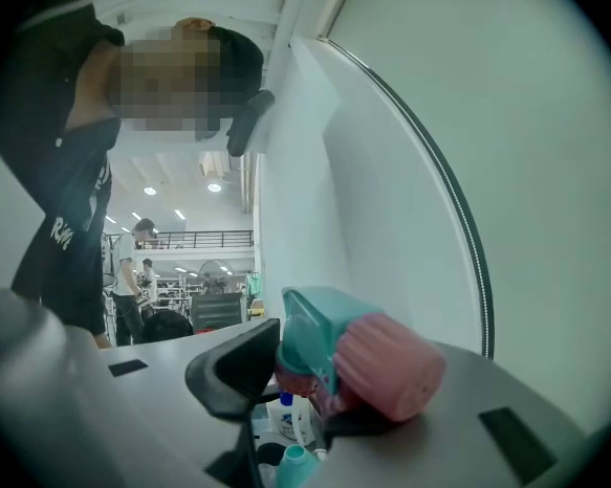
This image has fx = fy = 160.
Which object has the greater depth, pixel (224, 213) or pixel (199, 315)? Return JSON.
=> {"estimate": "pixel (224, 213)"}
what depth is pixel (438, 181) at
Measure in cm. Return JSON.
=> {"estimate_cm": 24}
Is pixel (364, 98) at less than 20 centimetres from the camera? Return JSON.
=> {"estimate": false}
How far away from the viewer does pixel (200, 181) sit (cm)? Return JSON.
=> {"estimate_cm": 507}
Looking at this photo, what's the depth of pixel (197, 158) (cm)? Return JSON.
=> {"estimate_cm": 413}
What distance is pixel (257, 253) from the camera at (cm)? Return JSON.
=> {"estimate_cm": 603}
